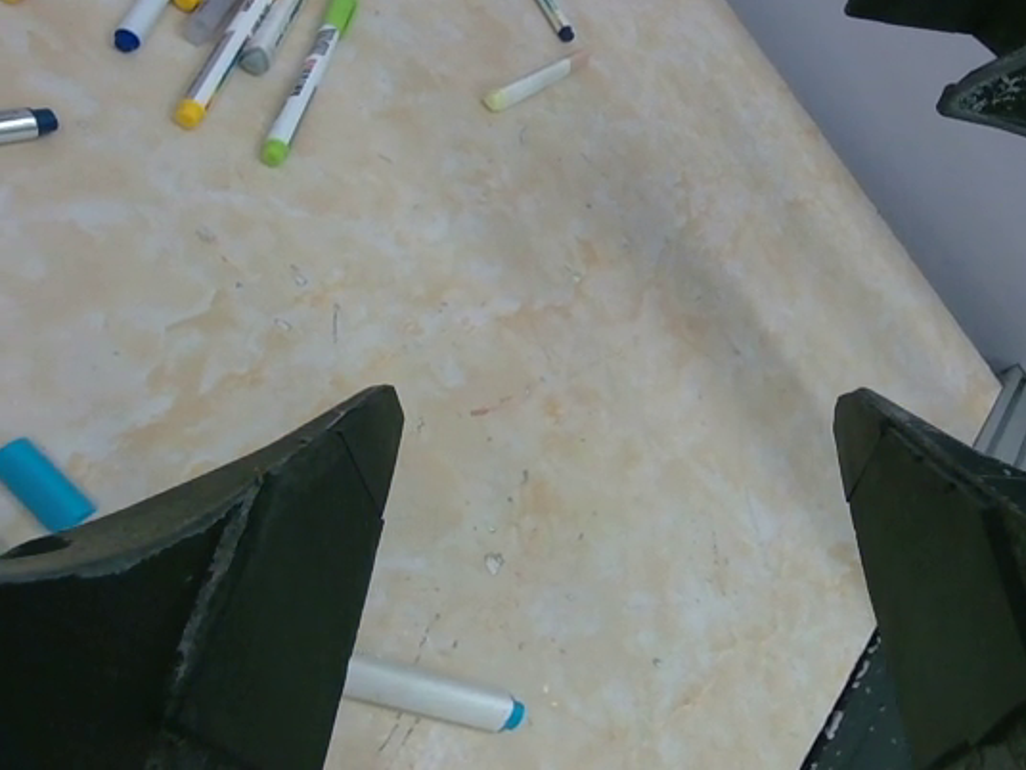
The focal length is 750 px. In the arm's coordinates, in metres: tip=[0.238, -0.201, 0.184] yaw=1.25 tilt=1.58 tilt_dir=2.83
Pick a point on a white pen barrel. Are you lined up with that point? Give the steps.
White pen barrel: pixel (406, 688)
Spot straight below the gripper: (342, 632)
Gap right in the image ≈ 0.027 m
Gap up in the image ≈ -0.014 m
Image right, in the arm's axes = (cos(yaw), sin(yaw)) = (cos(1.25), sin(1.25)) = (0.315, 0.949)
Image up, in the arm's axes = (-sin(yaw), cos(yaw)) = (-0.949, 0.315)
Move = gap right × image right + gap up × image up = 0.027 × (0.315, 0.949) + (-0.014) × (-0.949, 0.315) = (0.022, 0.021) m
Target = tip + move = (0.238, -0.201) + (0.022, 0.021) = (0.260, -0.180) m
Length of the move = √(0.022² + 0.021²) = 0.030 m
Lined up (within 0.02 m)? 0.030 ≥ 0.02, so no
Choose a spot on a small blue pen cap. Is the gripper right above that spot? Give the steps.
Small blue pen cap: pixel (27, 474)
Spot straight below the gripper: (342, 632)
Gap right in the image ≈ -0.106 m
Gap up in the image ≈ 0.022 m
Image right, in the arm's axes = (cos(yaw), sin(yaw)) = (cos(1.25), sin(1.25)) = (0.315, 0.949)
Image up, in the arm's axes = (-sin(yaw), cos(yaw)) = (-0.949, 0.315)
Move = gap right × image right + gap up × image up = -0.106 × (0.315, 0.949) + 0.022 × (-0.949, 0.315) = (-0.054, -0.094) m
Target = tip + move = (0.238, -0.201) + (-0.054, -0.094) = (0.184, -0.295) m
Length of the move = √((-0.054)² + (-0.094)²) = 0.108 m
Lined up (within 0.02 m)? 0.108 ≥ 0.02, so no
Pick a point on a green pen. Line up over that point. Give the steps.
Green pen: pixel (343, 4)
Spot straight below the gripper: (342, 632)
Gap right in the image ≈ -0.086 m
Gap up in the image ≈ 0.304 m
Image right, in the arm's axes = (cos(yaw), sin(yaw)) = (cos(1.25), sin(1.25)) = (0.315, 0.949)
Image up, in the arm's axes = (-sin(yaw), cos(yaw)) = (-0.949, 0.315)
Move = gap right × image right + gap up × image up = -0.086 × (0.315, 0.949) + 0.304 × (-0.949, 0.315) = (-0.316, 0.014) m
Target = tip + move = (0.238, -0.201) + (-0.316, 0.014) = (-0.078, -0.187) m
Length of the move = √((-0.316)² + 0.014²) = 0.316 m
Already lined up (within 0.02 m)? 0.316 ≥ 0.02, so no
